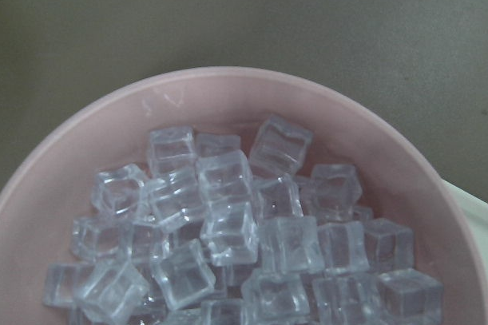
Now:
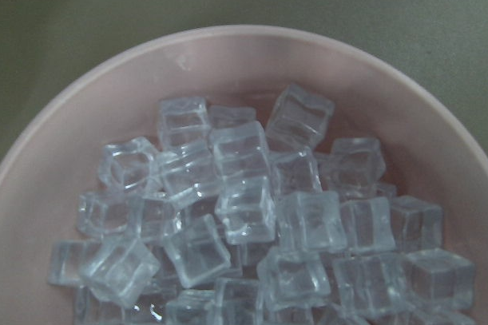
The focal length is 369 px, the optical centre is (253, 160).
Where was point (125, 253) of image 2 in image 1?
[117, 276]
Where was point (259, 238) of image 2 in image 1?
[243, 260]
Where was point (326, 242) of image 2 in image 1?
[305, 263]
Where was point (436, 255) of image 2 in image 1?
[409, 275]
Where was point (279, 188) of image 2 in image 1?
[262, 212]
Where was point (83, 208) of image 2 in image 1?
[77, 232]
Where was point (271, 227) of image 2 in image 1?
[253, 249]
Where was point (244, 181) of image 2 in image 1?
[229, 206]
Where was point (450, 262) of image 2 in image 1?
[420, 282]
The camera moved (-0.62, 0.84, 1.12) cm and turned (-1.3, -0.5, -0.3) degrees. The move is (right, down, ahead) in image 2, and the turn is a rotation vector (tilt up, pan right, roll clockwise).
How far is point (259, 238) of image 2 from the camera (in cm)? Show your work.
Match in image 1: (243, 260)
Lens distortion: small
Corrected for the turn = (243, 260) rotated by (1.3, 0.5, 0.3) degrees = (246, 251)
Parallax in x = 246 − 259 = -13 px
Pixels from centre = 246 − 253 = -7 px
Depth = (focal length × move right − pixels from centre × move ahead) ÷ parallax = (369 × (-0.62) − (-7) × 1.12) ÷ (-13) = (-228.78 − (-7.84)) ÷ (-13) = -220.94 ÷ (-13) = 17.0 cm
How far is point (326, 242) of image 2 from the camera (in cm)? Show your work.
Match in image 1: (305, 263)
Lens distortion: small
Corrected for the turn = (305, 263) rotated by (1.3, 0.5, 0.3) degrees = (307, 254)
Parallax in x = 307 − 326 = -19 px
Pixels from centre = 307 − 253 = 54 px
Depth = (focal length × move right − pixels from centre × move ahead) ÷ parallax = (369 × (-0.62) − 54 × 1.12) ÷ (-19) = (-228.78 − 60.48) ÷ (-19) = -289.26 ÷ (-19) = 15.2 cm
